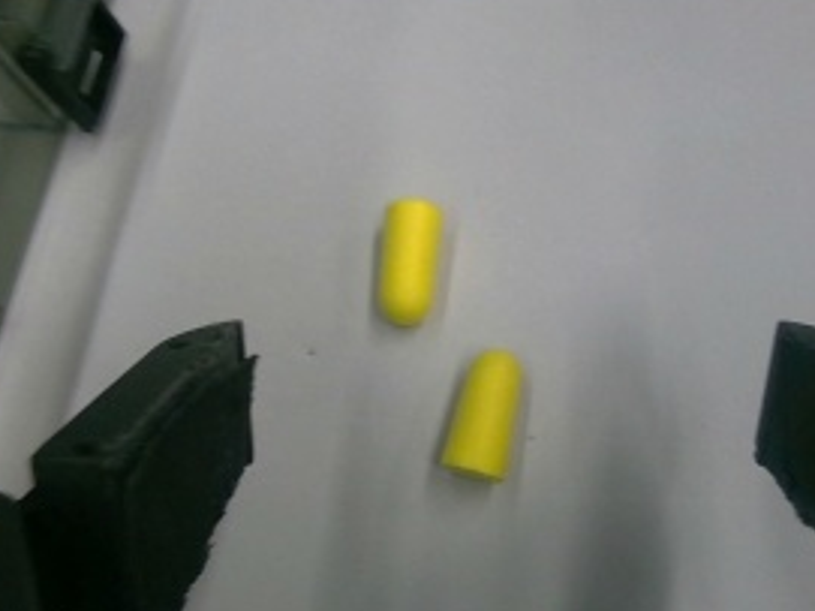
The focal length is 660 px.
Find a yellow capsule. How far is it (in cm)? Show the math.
Pixel: (413, 218)
Edges: (404, 324), (414, 201)
Span in the image = sqrt((414 - 404)^2 + (324 - 201)^2) = 123 px
Physical span: about 2.5 cm
Depth = focal length * physical span / span in the image = 660 * 2.5 / 123 = 13.4 cm
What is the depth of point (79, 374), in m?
0.14
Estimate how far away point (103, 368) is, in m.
0.14
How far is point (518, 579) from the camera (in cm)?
12.4
